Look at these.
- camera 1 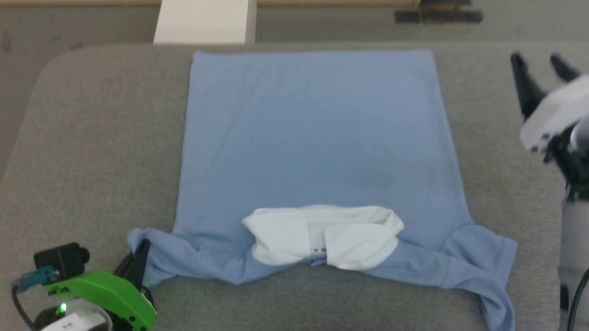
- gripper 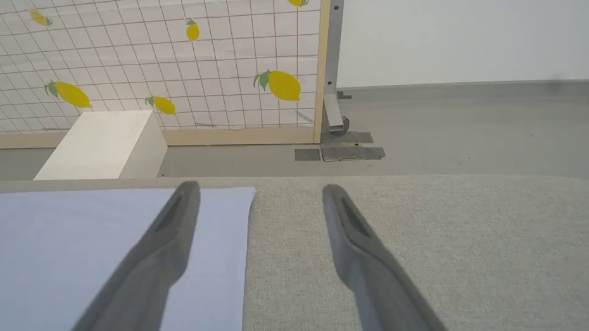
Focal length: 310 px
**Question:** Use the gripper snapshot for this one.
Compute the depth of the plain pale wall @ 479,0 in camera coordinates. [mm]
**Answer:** 774 mm

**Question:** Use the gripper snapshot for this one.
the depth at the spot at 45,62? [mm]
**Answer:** 666 mm

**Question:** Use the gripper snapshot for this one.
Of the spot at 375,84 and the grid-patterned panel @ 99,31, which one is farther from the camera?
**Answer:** the spot at 375,84

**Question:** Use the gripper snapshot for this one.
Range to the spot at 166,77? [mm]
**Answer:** 708 mm

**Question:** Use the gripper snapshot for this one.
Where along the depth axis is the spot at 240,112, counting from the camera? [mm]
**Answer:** 787 mm

